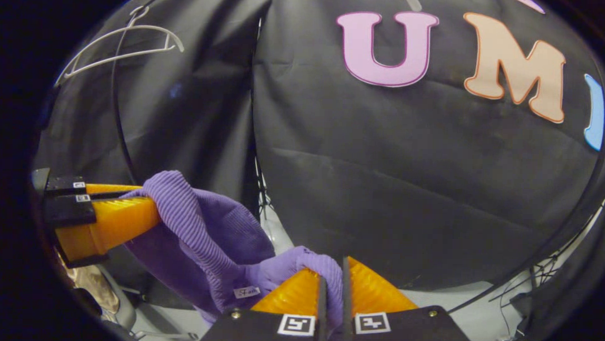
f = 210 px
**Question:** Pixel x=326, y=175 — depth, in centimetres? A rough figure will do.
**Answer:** about 67 cm

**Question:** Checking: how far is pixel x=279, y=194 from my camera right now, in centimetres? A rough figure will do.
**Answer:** about 85 cm

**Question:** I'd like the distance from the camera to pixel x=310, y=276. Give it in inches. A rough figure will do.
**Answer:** about 4 in

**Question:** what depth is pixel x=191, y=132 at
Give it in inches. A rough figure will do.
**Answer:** about 24 in

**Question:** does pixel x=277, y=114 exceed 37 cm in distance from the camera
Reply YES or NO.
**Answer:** YES

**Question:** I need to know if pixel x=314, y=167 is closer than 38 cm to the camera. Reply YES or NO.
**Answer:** NO

